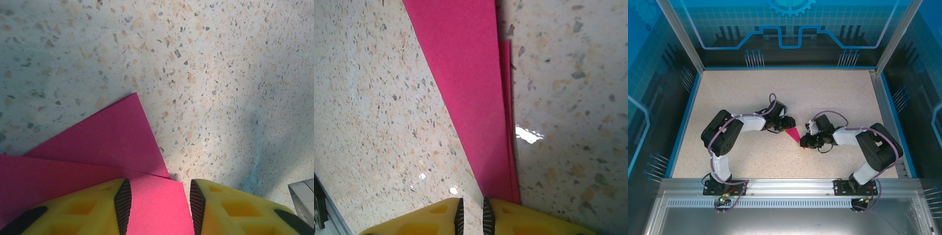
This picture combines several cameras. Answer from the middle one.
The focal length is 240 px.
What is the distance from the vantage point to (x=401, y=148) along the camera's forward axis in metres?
0.138

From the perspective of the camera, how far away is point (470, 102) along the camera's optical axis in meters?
0.085

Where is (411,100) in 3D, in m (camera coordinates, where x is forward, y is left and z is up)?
(0.120, 0.030, 0.009)

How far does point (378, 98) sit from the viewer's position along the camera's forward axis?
0.146 meters

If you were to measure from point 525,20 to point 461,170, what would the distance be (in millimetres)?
64

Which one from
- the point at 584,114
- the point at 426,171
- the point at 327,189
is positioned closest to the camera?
the point at 584,114

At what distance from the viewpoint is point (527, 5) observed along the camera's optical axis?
6.8 cm

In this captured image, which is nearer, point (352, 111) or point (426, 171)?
point (426, 171)

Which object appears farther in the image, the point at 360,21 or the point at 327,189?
the point at 327,189

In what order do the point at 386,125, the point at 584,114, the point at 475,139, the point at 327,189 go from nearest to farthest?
1. the point at 584,114
2. the point at 475,139
3. the point at 386,125
4. the point at 327,189

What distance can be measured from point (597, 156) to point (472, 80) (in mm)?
44

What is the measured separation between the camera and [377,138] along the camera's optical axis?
0.525ft

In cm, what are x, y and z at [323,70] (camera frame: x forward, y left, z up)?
(21.3, 13.2, 4.2)

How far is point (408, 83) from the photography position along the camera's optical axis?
11.9 cm

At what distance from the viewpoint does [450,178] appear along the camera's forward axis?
11.0cm

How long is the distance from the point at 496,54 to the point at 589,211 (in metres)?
0.053

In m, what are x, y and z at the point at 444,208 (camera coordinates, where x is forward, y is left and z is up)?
(0.078, 0.009, -0.030)

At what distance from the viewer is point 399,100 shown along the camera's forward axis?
0.421 ft

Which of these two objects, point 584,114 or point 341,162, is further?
point 341,162

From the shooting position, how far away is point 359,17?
0.142m

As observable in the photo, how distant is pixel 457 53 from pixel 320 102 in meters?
0.219

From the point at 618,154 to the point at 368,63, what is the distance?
0.137 metres

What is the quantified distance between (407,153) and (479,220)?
0.183 ft
